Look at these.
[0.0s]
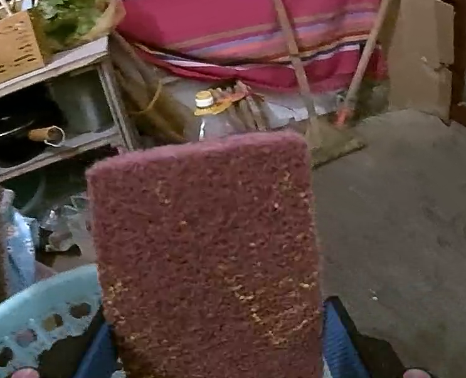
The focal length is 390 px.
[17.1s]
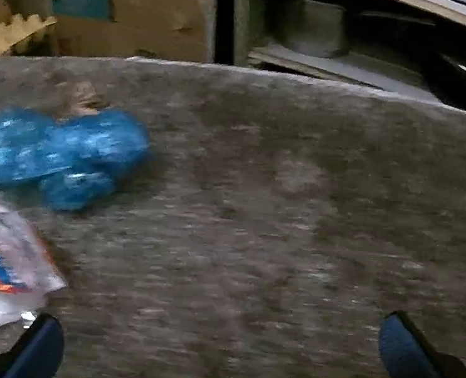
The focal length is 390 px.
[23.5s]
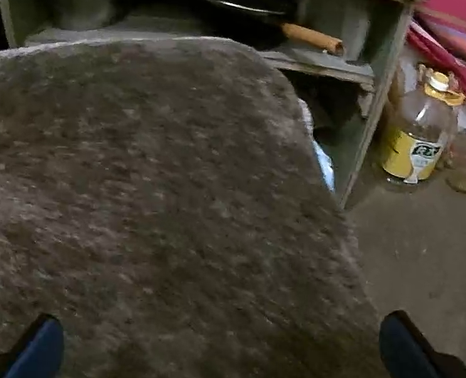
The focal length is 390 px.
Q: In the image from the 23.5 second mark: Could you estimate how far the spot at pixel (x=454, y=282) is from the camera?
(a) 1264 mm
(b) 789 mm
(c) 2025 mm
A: (b)
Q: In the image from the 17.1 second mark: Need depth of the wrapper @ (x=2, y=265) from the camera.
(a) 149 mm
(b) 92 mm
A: (a)
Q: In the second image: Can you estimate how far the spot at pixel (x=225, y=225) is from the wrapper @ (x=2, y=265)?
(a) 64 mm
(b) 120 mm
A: (b)
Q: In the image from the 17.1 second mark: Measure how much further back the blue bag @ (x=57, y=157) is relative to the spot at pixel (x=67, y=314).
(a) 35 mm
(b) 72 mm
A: (a)
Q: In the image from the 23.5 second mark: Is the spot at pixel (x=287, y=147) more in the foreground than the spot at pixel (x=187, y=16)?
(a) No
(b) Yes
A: (b)
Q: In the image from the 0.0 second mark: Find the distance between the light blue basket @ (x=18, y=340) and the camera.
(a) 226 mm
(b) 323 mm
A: (a)
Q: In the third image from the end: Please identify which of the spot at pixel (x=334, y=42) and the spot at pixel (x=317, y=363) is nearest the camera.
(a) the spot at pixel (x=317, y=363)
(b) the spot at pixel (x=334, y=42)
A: (a)
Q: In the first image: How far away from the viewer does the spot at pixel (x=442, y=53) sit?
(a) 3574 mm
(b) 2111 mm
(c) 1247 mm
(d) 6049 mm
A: (c)
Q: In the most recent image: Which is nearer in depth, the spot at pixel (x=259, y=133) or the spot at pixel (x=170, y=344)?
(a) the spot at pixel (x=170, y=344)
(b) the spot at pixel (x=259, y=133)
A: (a)
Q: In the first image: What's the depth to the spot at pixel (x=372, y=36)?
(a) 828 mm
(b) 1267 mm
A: (b)
